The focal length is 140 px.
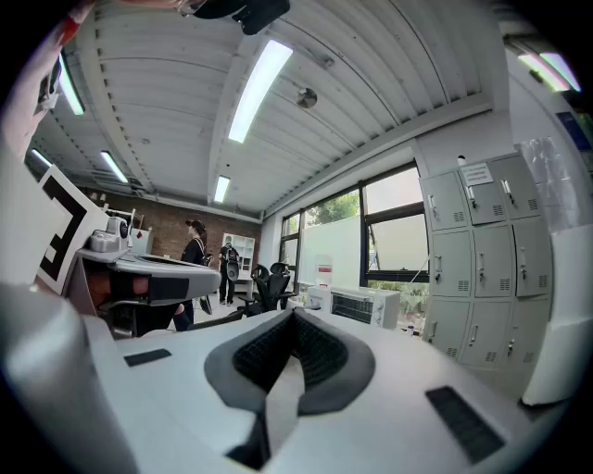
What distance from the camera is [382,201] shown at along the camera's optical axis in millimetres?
1845

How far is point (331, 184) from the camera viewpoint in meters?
2.356

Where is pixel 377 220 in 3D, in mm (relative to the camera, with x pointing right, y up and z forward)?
(1177, 275, 1849)

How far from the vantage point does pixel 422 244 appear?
137.3 centimetres

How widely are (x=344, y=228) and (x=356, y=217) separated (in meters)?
0.291

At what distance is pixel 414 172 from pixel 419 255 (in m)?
1.114

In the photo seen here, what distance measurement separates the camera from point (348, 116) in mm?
1325

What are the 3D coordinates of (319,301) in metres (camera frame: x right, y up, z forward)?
(0.300, -0.805, 1.726)

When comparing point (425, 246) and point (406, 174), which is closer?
point (425, 246)

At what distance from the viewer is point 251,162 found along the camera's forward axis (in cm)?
226.2

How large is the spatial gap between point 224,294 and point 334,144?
3.770m

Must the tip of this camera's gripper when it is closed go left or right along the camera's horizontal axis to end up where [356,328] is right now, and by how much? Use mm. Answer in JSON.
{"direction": "right", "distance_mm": 45}

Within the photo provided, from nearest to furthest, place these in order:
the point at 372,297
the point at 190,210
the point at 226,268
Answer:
the point at 372,297 → the point at 226,268 → the point at 190,210

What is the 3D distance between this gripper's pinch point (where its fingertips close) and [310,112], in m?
2.019

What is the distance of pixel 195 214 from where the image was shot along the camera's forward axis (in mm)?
3518

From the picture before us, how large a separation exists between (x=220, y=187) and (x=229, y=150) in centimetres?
79.8

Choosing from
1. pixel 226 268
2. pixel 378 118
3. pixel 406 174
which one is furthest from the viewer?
pixel 226 268

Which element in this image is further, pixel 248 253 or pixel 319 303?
pixel 248 253

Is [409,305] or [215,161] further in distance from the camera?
[215,161]

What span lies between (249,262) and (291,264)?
1.530m

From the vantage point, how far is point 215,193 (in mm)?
2677

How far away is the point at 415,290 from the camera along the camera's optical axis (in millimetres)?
1309

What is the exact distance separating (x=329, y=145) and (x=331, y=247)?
1718 millimetres

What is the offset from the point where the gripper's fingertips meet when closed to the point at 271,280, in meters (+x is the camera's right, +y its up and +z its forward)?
(-0.293, -0.428, 1.509)

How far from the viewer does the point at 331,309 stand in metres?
0.943

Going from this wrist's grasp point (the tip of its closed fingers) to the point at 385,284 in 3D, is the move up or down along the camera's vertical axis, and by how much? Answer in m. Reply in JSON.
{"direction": "down", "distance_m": 0.546}

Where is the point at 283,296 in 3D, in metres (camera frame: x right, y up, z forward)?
(-0.168, -0.730, 1.710)
